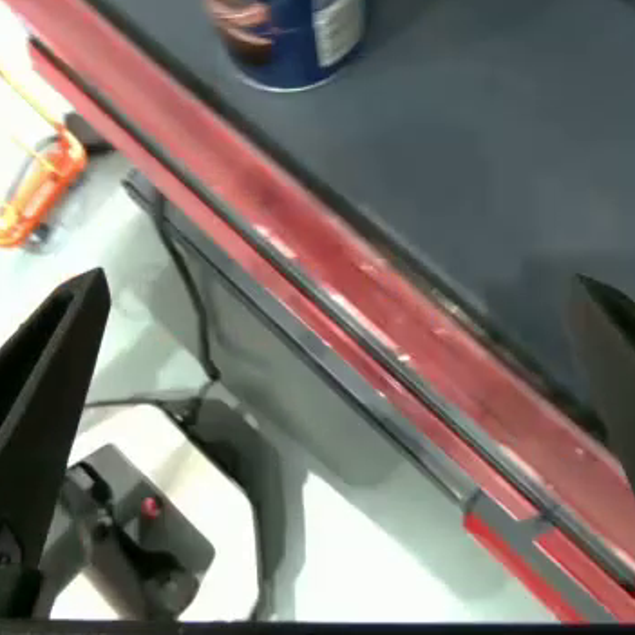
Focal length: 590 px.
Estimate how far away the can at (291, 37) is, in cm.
24.6
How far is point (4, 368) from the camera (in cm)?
9.2
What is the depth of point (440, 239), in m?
0.240
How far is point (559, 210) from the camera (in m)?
0.236
